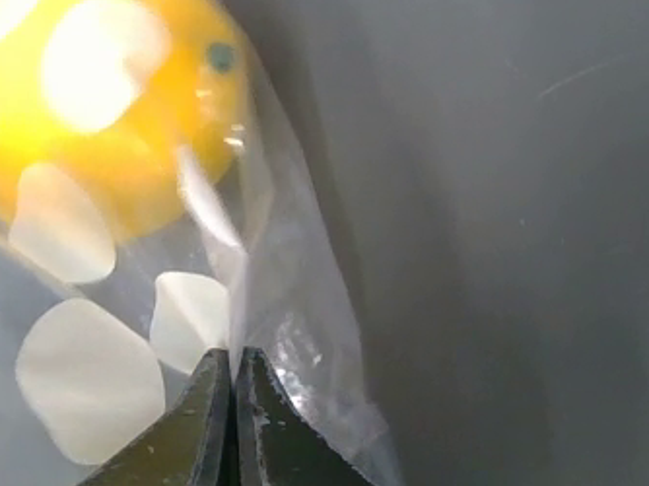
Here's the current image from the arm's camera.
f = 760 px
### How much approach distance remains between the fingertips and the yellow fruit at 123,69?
5.5 centimeters.

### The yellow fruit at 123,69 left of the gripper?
Yes.

